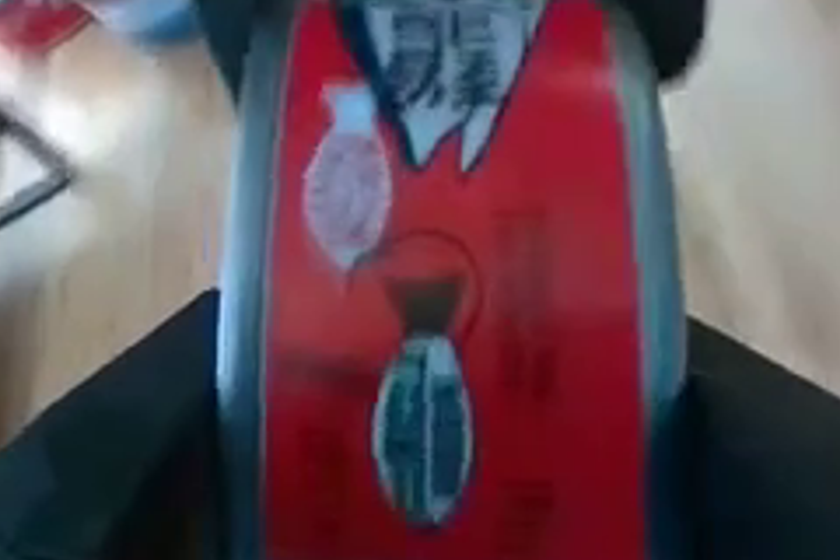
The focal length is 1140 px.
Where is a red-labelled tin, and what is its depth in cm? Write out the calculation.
Position in the image: (449, 281)
Edge pixels: (222, 374), (680, 374)
Size in pixels = 680 − 222 = 458 px
True size ≈ 3.4 cm
Distance = focal length × true size ÷ size in pixels = 1140 × 3.4 ÷ 458 = 8.5 cm
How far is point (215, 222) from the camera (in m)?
0.36
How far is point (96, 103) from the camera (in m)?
0.45
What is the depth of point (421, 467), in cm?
8.4
